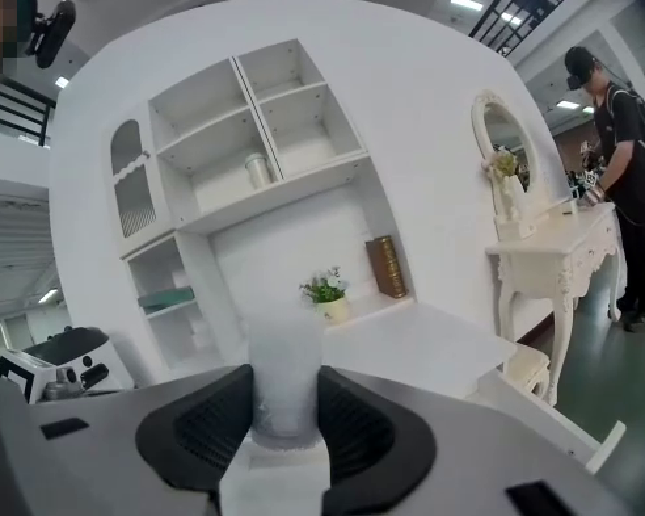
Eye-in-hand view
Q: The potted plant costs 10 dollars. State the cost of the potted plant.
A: The potted plant costs 10 dollars.
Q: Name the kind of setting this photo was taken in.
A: An indoor room with white furniture
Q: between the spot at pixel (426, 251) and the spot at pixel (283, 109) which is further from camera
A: The spot at pixel (426, 251)
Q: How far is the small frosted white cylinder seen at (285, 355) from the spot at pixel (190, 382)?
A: 4.8 cm
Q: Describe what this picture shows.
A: A gripper with black fingers holds a translucent whitish cylinder in front of a white desk and shelf unit, with a white vanity table and a person in dark clothes on the right.
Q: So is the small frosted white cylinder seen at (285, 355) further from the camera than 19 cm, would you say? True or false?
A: False
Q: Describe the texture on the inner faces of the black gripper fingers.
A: The inner faces of the black fingers have a ridged, grid-like texture.
